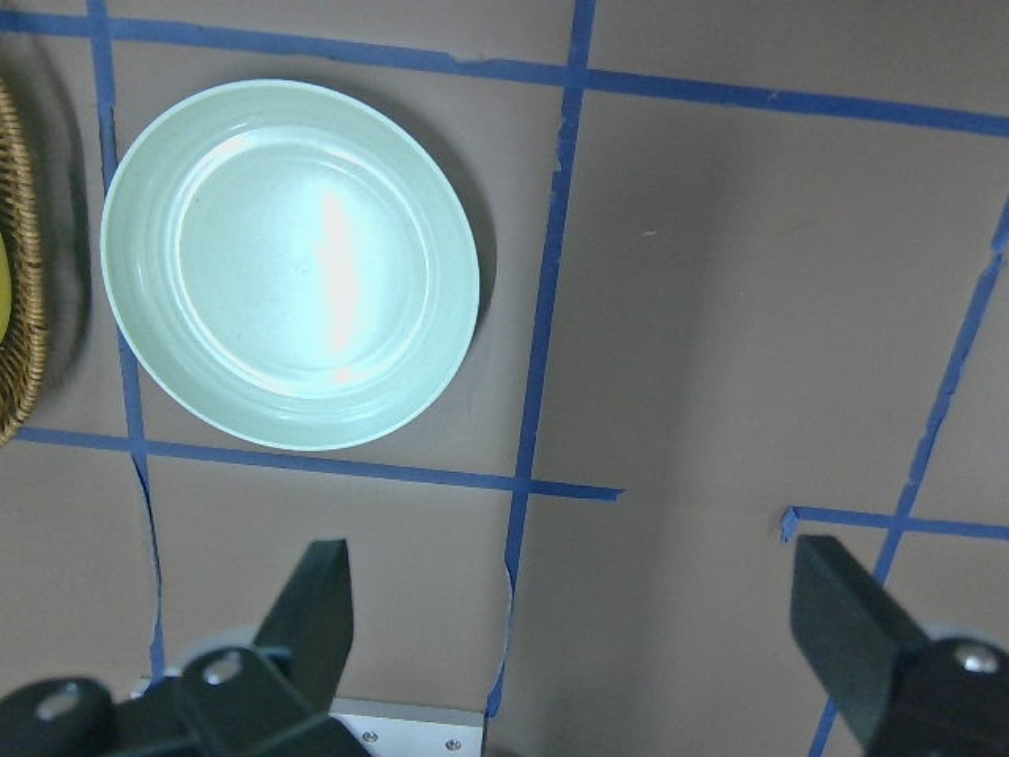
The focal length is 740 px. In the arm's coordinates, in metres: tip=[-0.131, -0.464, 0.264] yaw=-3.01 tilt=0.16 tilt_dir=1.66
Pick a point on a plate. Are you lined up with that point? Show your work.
Plate: at (289, 251)
Where the gripper would land: (550, 276)
Offset right in the picture ≈ -0.140 m
Offset up in the picture ≈ 0.018 m
Picture right, in the arm's axes = (cos(yaw), sin(yaw)) = (cos(-3.01), sin(-3.01)) = (-0.991, -0.131)
Picture up, in the arm's axes = (-sin(yaw), cos(yaw)) = (0.131, -0.991)
Move = offset right × picture right + offset up × picture up = -0.140 × (-0.991, -0.131) + 0.018 × (0.131, -0.991) = (0.141, 0.001) m
Target = tip + move = (-0.131, -0.464) + (0.141, 0.001) = (0.010, -0.463) m
Length of the move = √(0.141² + 0.001²) = 0.141 m
Lined up (within 0.02 m)? 0.141 ≥ 0.02, so no
